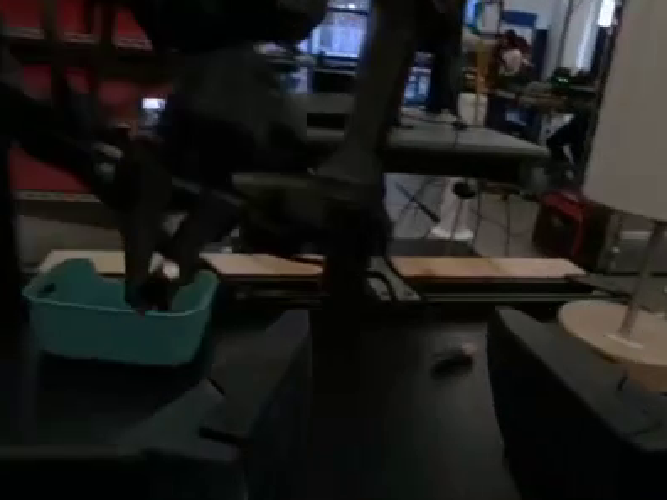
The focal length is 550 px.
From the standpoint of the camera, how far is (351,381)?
19.76 inches

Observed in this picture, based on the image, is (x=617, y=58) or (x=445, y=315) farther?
(x=445, y=315)

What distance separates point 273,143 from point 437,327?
1.188ft

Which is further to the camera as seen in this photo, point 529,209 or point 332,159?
point 529,209

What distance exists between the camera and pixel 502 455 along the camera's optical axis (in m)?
0.430

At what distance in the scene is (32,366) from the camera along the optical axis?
47.7cm

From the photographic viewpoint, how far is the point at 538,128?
15.535ft

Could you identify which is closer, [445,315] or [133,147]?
[133,147]

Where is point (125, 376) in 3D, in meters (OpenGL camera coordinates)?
(-0.180, -0.109, -0.477)

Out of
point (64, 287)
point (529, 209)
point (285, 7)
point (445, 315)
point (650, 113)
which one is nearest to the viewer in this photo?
point (285, 7)

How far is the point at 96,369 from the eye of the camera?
480 mm

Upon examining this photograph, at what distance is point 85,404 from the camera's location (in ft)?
1.434

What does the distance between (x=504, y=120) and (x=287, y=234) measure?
16.202 feet

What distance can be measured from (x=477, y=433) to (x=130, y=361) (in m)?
0.301

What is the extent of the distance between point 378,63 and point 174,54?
27.6 cm

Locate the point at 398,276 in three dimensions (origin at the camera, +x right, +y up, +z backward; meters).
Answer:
(0.083, -0.034, -0.705)

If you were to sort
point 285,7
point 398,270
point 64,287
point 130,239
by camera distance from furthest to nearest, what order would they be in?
1. point 398,270
2. point 64,287
3. point 285,7
4. point 130,239

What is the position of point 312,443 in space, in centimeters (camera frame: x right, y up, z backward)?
(-1.6, -14.8, -42.1)

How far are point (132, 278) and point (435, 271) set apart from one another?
50.9 centimetres

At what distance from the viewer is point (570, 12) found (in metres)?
4.521

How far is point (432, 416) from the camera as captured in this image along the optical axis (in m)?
0.466

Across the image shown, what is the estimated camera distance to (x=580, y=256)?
3061 mm

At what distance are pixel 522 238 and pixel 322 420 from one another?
328.5 cm
